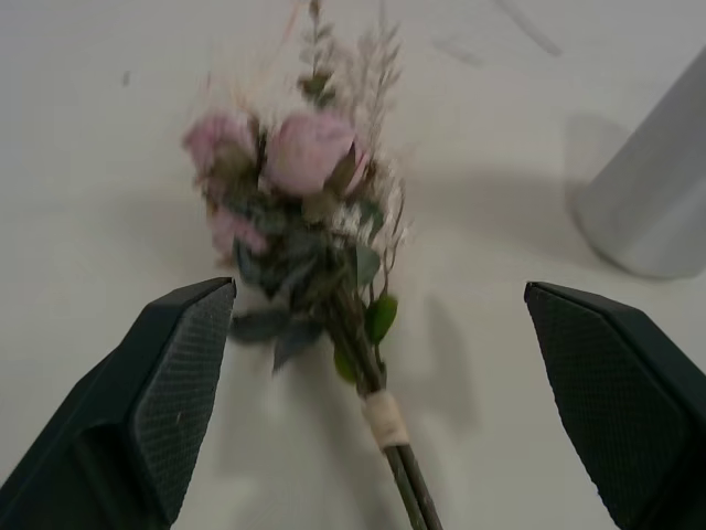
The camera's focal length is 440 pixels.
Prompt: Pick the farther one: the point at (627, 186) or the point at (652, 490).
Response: The point at (627, 186), I'd say.

